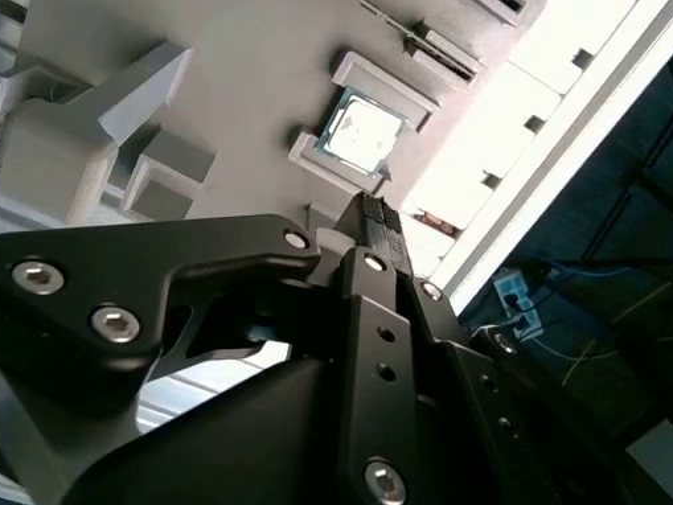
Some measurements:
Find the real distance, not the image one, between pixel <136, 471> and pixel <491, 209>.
11.7 inches

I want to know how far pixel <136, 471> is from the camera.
2.3 inches

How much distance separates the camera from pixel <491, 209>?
12.8 inches

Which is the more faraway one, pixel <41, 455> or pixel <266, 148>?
pixel <266, 148>

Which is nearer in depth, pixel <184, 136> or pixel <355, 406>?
pixel <355, 406>

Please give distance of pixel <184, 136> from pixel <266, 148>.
1.8 inches

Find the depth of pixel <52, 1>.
10.2 inches

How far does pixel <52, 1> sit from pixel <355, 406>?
10.8 inches

